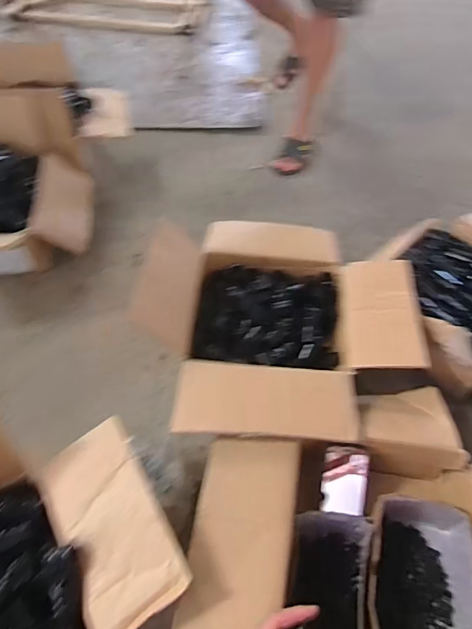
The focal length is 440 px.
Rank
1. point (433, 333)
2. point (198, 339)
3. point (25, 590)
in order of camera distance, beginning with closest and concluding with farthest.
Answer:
point (25, 590) < point (433, 333) < point (198, 339)

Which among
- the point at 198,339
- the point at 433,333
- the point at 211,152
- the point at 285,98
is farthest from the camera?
the point at 285,98

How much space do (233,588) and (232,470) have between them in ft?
0.48

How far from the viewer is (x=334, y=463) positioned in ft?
2.47

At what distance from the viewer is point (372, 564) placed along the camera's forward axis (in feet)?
2.17

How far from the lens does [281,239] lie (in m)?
0.97

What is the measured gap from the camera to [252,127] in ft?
4.95

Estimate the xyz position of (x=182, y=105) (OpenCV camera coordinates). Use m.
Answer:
(-0.206, -0.818, 1.647)

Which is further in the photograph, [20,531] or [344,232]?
[344,232]

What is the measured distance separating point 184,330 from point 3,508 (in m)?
0.40

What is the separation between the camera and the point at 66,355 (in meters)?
0.99

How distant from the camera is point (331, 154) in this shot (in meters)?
1.32

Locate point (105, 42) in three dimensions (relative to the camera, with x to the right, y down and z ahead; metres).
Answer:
(-0.591, -1.244, 1.917)

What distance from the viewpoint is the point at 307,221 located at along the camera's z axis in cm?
128.7

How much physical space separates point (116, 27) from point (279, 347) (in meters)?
1.95

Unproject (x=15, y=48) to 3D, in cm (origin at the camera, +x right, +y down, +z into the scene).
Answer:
(-66.2, -80.4, 128.2)

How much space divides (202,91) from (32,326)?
121.1 centimetres

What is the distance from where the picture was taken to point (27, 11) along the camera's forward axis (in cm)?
191.6

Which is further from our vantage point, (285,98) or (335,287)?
(285,98)

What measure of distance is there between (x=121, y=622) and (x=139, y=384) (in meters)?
0.43

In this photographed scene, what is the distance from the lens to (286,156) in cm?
139.2

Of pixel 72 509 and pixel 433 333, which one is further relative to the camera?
pixel 433 333

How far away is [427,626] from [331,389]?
0.37 meters
